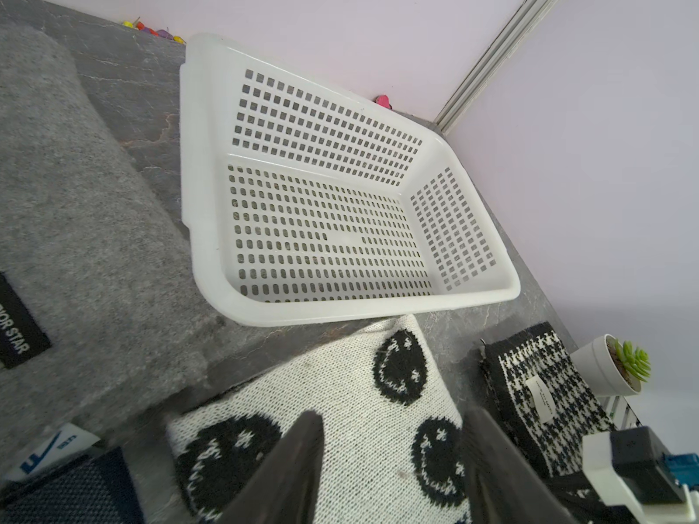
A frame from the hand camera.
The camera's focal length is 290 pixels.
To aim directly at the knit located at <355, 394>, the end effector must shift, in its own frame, down.
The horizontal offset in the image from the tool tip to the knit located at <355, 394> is 29 mm left.
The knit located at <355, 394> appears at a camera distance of 285 mm.
